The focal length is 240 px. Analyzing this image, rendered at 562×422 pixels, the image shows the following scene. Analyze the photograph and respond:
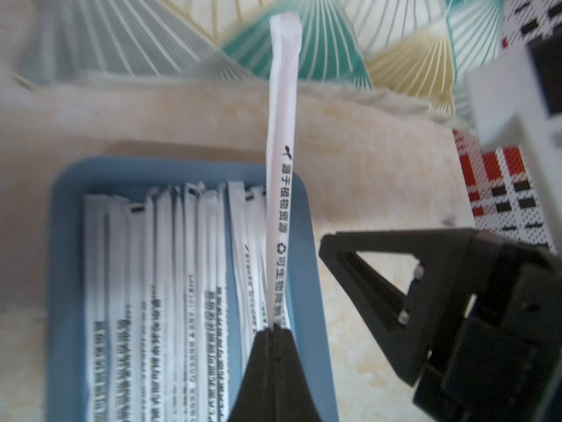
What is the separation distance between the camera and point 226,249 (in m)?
0.21

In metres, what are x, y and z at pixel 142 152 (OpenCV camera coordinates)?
(-0.119, -0.047, 0.198)

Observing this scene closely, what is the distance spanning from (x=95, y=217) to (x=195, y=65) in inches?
5.00

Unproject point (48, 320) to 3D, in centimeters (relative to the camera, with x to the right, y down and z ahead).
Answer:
(-15.0, 6.6, 14.7)

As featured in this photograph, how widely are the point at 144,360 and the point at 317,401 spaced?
155mm

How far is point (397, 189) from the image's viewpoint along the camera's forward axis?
14.27 inches

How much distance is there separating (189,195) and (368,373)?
266 millimetres

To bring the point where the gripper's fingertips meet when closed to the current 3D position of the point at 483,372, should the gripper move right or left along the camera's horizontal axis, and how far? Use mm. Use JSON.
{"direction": "right", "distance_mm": 76}

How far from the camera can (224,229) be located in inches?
8.32

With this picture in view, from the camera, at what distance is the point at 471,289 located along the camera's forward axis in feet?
0.32

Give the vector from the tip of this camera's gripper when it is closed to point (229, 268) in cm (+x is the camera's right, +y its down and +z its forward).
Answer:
(-4.1, -0.2, 11.2)

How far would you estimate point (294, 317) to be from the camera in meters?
0.24

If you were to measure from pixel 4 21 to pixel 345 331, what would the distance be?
0.39 metres

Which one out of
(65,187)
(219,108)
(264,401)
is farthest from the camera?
(219,108)

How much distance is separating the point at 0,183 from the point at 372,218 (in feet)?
1.17

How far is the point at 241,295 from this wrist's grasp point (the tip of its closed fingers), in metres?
0.12

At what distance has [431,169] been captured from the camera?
0.42m

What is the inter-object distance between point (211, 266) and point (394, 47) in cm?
22.3

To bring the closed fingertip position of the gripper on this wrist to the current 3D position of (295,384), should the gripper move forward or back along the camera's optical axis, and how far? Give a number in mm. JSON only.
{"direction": "back", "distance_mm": 29}

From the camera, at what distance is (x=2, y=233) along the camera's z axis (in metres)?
0.14

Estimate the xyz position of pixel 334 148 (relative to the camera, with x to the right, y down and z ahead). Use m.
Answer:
(0.069, -0.076, 0.312)

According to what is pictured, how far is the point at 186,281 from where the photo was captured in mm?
191

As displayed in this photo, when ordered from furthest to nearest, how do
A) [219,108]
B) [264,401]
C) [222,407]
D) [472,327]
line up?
[219,108], [222,407], [472,327], [264,401]

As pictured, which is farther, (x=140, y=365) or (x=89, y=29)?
(x=140, y=365)

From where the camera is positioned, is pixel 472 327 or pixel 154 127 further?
pixel 154 127

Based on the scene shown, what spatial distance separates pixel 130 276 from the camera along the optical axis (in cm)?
17.4

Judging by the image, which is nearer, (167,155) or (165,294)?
(165,294)
